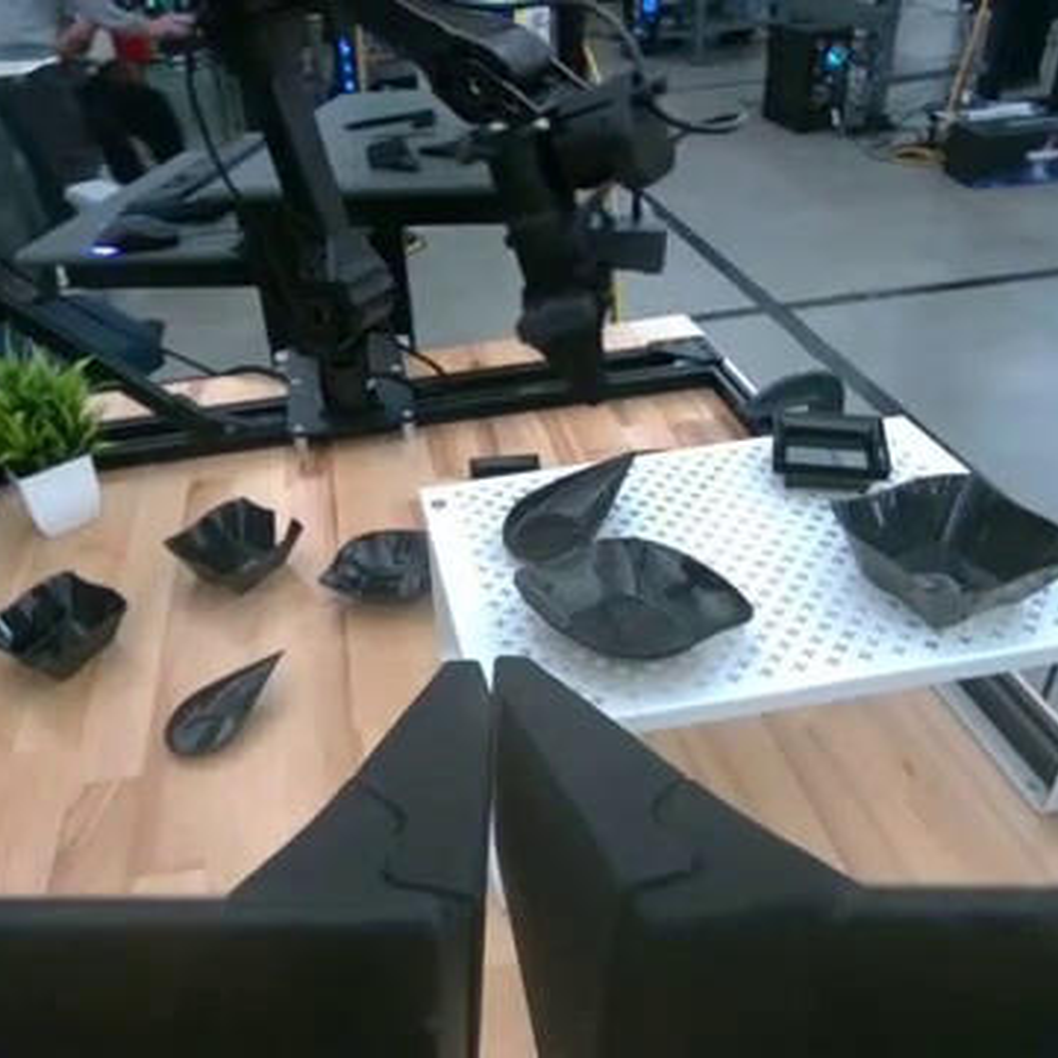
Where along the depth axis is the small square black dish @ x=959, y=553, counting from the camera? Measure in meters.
Maybe 0.477 meters.
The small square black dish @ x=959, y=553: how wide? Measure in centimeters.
Somewhere near 9.3 centimeters.
